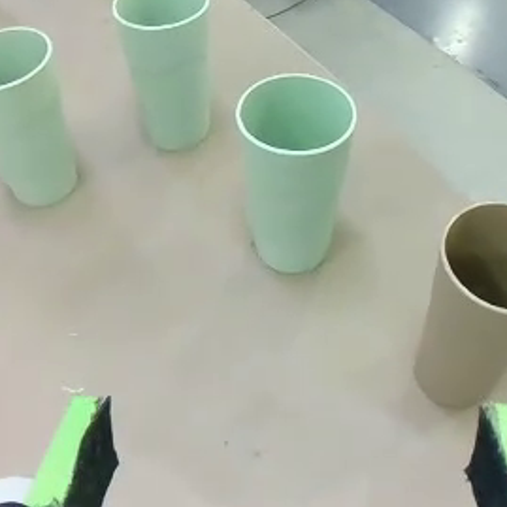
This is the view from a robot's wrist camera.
- Would a robot that believes the tan cup at [502, 278] is further right than the mint green cup at [296, 119] in this view be mistaken? Return JSON.
- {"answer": "no"}
- Suppose the tan cup at [502, 278] and the mint green cup at [296, 119] trade spots. Would the tan cup at [502, 278] then be the one farther right in the image? Return JSON.
- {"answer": "no"}
